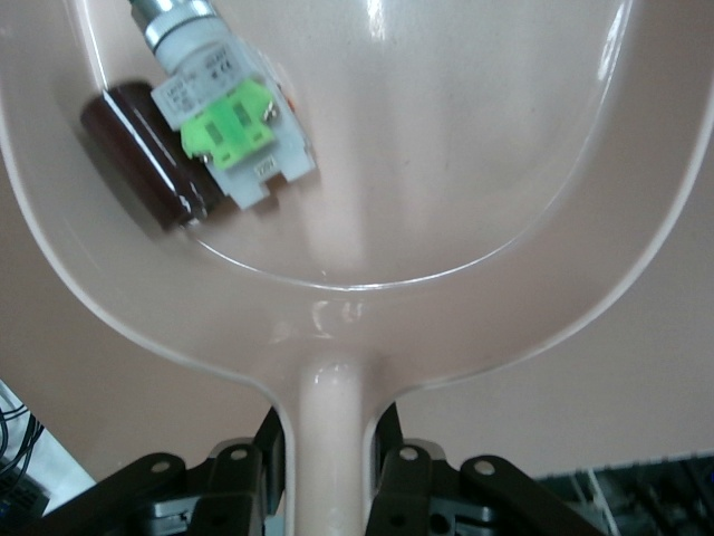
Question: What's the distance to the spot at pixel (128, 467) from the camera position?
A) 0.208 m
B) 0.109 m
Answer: B

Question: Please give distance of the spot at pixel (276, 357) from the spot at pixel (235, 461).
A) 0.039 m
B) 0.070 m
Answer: A

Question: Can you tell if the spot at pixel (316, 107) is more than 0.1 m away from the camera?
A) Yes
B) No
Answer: A

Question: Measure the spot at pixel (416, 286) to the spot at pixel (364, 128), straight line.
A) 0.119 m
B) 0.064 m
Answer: B

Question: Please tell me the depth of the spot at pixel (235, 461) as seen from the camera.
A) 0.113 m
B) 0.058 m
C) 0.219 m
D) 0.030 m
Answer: A

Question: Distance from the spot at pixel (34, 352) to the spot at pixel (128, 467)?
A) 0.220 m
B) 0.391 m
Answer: B

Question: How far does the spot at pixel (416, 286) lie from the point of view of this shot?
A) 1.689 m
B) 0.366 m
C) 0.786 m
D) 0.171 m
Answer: D

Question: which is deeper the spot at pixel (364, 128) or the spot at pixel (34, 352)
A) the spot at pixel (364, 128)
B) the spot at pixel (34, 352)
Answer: B

